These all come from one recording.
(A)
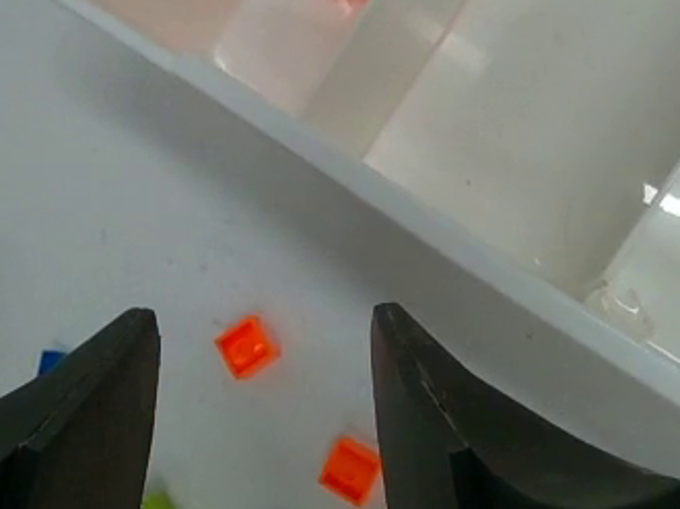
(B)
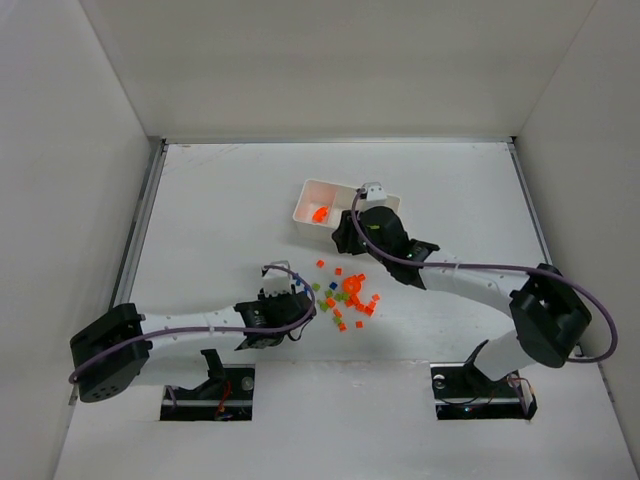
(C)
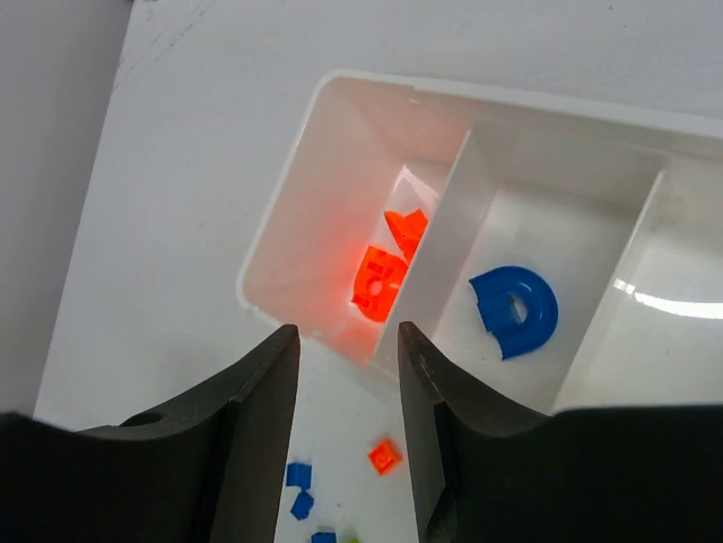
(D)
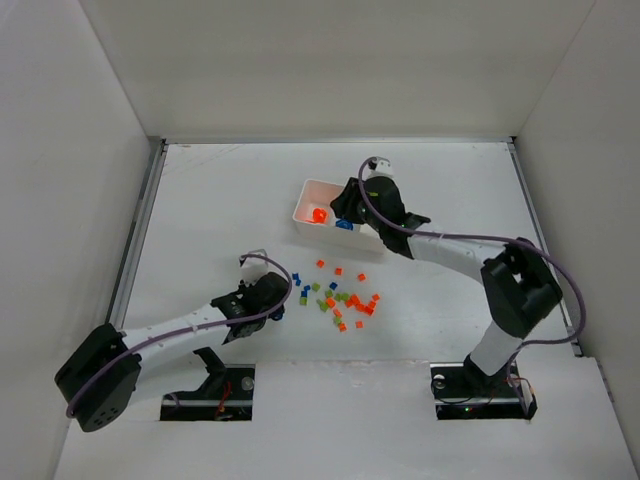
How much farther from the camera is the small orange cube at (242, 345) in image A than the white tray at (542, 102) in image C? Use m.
0.096

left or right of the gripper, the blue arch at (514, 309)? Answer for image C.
right

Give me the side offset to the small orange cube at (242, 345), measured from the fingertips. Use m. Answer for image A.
0.011 left

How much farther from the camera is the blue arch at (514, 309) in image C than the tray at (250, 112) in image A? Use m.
0.055

